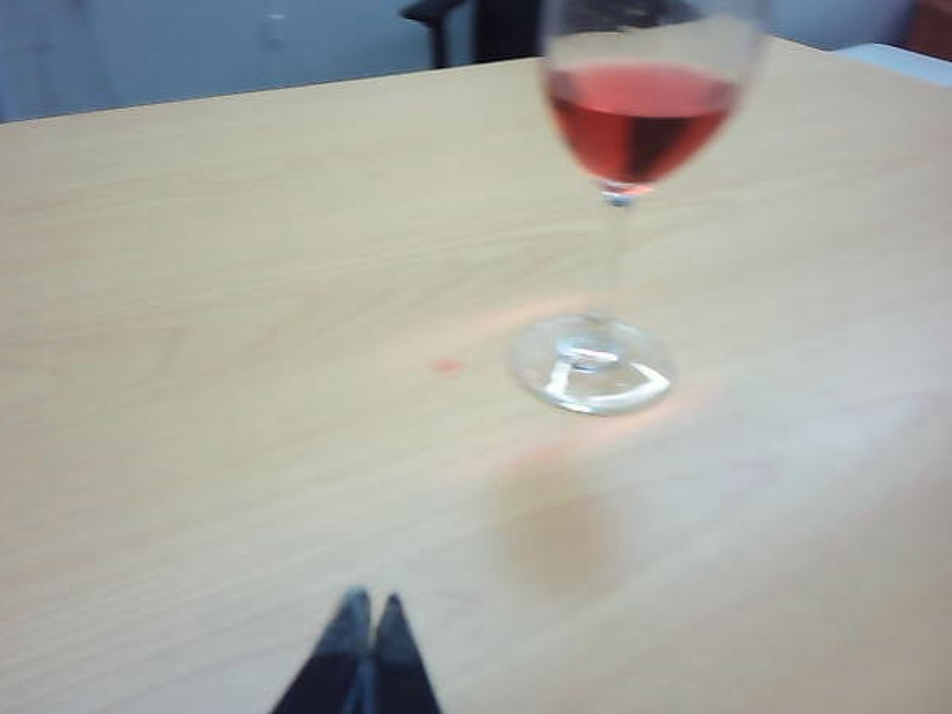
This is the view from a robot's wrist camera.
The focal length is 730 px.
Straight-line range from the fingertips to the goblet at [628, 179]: 21.6 cm.
